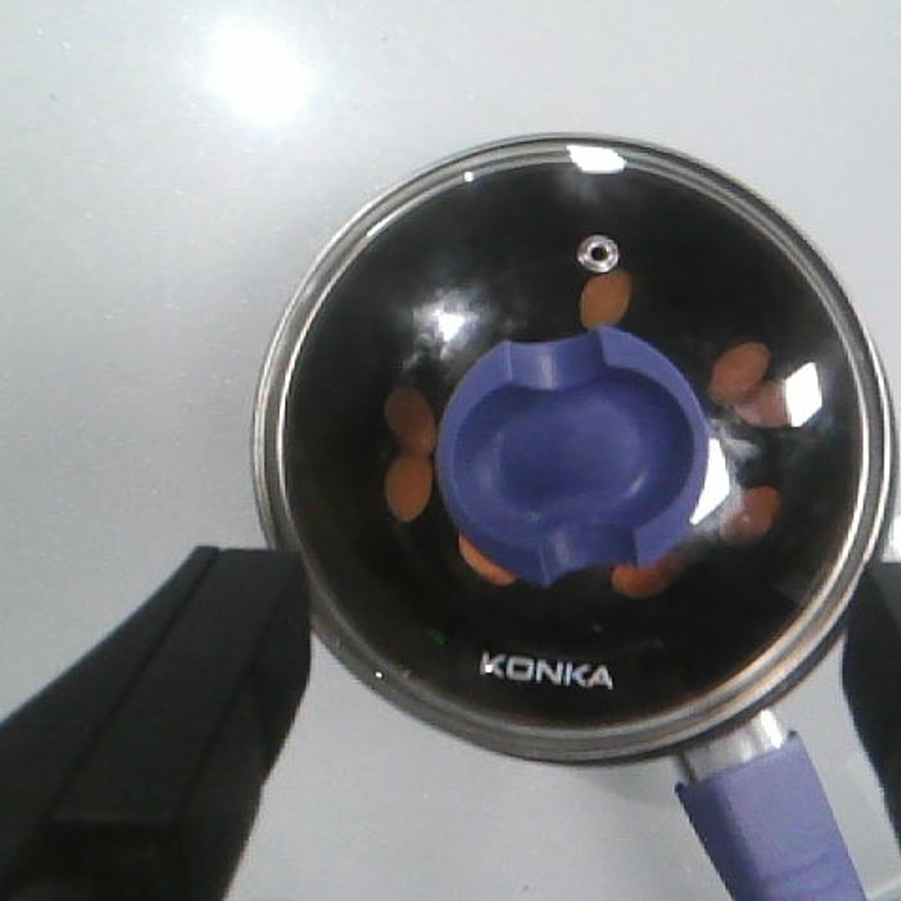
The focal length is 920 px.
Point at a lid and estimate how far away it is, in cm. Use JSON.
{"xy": [575, 433], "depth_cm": 20.7}
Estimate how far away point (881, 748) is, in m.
0.096
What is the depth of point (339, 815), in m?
0.344
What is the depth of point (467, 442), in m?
0.203
